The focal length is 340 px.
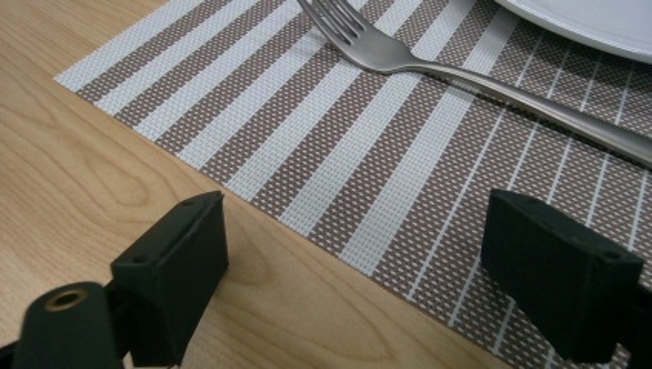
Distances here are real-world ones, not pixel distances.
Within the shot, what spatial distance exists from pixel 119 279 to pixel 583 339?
84 mm

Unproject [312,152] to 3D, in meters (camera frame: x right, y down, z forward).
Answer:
(-0.005, -0.011, 0.121)

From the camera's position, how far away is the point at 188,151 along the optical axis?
0.400ft

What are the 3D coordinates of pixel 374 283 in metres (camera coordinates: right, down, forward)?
(0.015, 0.030, 0.099)

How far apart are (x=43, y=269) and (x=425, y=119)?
0.137 metres

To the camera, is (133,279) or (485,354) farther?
(485,354)

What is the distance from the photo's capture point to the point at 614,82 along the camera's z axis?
0.139 meters

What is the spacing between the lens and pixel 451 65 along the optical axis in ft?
0.474

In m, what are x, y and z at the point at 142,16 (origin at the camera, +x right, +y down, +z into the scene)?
(-0.089, -0.081, 0.160)

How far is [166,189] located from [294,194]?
44mm

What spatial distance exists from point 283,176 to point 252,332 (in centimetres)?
5.1

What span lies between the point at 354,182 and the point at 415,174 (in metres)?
0.022

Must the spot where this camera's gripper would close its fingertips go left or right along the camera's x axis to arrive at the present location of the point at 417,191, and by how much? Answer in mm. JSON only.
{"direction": "right", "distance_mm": 22}

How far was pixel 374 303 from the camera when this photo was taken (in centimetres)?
9.6

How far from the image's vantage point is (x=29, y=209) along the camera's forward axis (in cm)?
11.0

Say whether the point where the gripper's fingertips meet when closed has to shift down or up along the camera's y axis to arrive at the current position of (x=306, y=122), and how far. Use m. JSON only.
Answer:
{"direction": "up", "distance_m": 0.030}

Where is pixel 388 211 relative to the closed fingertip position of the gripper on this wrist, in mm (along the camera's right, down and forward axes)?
(12, 2, -2)

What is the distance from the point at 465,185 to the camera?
11.5 centimetres

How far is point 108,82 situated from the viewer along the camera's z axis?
139 millimetres

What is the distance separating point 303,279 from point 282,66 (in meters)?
0.091

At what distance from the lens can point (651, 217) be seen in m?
0.109

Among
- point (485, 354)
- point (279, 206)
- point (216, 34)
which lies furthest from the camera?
point (216, 34)

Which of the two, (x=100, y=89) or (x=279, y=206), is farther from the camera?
(x=100, y=89)

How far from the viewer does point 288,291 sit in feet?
0.322

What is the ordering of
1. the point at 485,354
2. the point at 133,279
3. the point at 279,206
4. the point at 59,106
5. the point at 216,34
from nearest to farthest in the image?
1. the point at 133,279
2. the point at 485,354
3. the point at 279,206
4. the point at 59,106
5. the point at 216,34

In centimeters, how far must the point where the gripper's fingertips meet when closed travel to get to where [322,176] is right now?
1.4

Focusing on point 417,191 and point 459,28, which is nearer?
point 417,191
